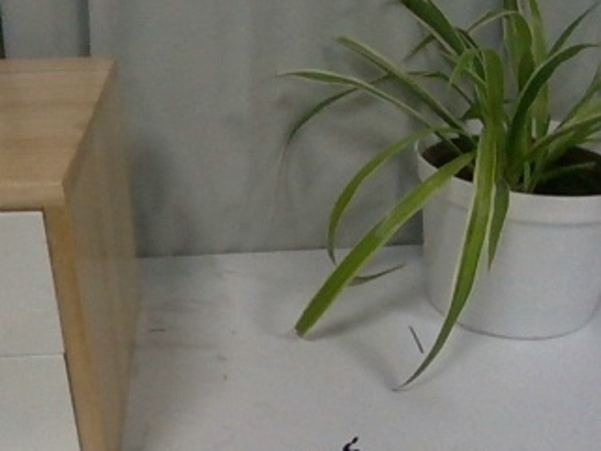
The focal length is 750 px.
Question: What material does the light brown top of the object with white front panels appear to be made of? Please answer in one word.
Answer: Wood

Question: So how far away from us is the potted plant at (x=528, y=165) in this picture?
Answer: 59.4 cm

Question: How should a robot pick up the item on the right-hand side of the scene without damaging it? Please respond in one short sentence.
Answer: Grip the sides of the white pot firmly, keep it upright, and avoid pulling on the leaves.

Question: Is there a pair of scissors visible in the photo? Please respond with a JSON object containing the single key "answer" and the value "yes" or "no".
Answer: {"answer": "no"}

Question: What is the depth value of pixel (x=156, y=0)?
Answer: 58.2 cm

